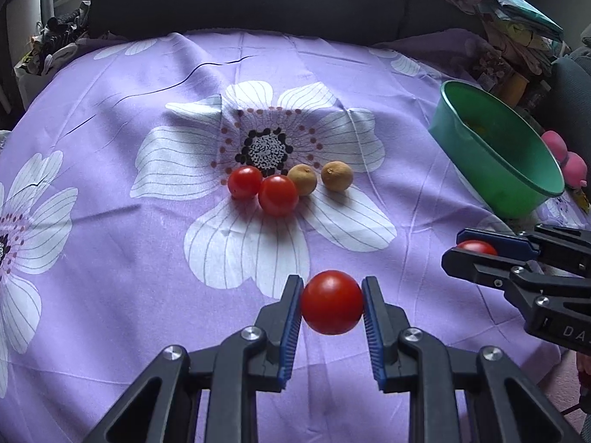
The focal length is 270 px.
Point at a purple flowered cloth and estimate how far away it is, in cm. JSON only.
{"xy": [124, 249], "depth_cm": 12.4}
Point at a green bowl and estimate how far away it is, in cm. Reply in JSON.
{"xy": [470, 142], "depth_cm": 22.4}
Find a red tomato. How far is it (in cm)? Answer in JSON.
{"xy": [331, 302], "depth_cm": 10.1}
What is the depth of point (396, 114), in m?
0.277
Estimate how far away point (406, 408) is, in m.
0.119
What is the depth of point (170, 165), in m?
0.172
